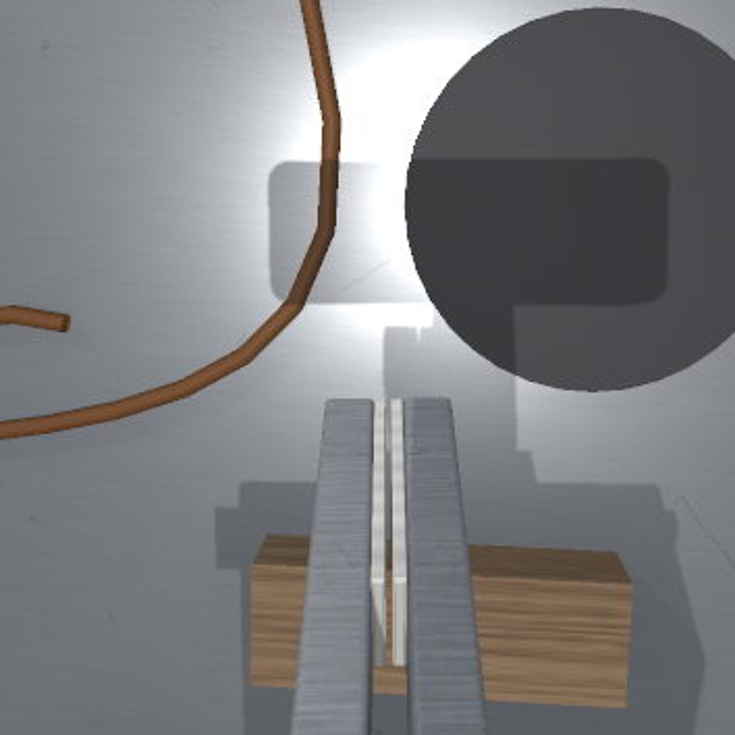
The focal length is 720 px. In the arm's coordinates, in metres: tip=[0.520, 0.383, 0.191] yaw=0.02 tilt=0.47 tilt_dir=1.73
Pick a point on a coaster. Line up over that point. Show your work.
Coaster: at (596, 200)
Where the gripper would land: (414, 318)
Offset right in the image ≈ 0.048 m
Offset up in the image ≈ 0.031 m
Image right, in the arm's axes = (cos(yaw), sin(yaw)) = (cos(0.02), sin(0.02)) = (1.000, 0.020)
Image up, in the arm's axes = (-sin(yaw), cos(yaw)) = (-0.020, 1.000)
Move = offset right × image right + offset up × image up = 0.048 × (1.000, 0.020) + 0.031 × (-0.020, 1.000) = (0.047, 0.032) m
New position = tip + move = (0.520, 0.383) + (0.047, 0.032) = (0.567, 0.415) m
Length of the move = √(0.047² + 0.032²) = 0.057 m
Lined up before moving (within 0.02 m)? 0.057 ≥ 0.02, so no
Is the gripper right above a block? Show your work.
Block: at (522, 615)
Where the gripper would land: (414, 318)
Offset right in the image ≈ 0.028 m
Offset up in the image ≈ -0.074 m
Image right, in the arm's axes = (cos(yaw), sin(yaw)) = (cos(0.02), sin(0.02)) = (1.000, 0.020)
Image up, in the arm's axes = (-sin(yaw), cos(yaw)) = (-0.020, 1.000)
Move = offset right × image right + offset up × image up = 0.028 × (1.000, 0.020) + (-0.074) × (-0.020, 1.000) = (0.029, -0.073) m
New position = tip + move = (0.520, 0.383) + (0.029, -0.073) = (0.549, 0.310) m
Length of the move = √(0.029² + (-0.073)²) = 0.079 m
Lined up (within 0.02 m)? 0.079 ≥ 0.02, so no
